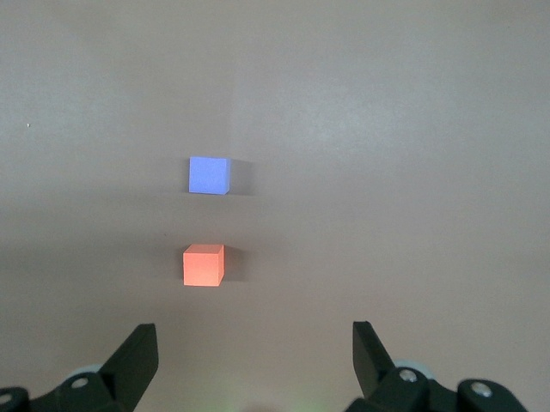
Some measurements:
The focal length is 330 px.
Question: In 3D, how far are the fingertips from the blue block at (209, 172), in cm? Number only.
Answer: 42.6

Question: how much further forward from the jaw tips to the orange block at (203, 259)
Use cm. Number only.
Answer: 41.6

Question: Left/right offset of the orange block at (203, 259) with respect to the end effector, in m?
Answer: left: 0.115

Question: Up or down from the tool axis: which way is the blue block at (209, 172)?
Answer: up

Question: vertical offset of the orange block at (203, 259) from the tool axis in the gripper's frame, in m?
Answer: down: 0.081

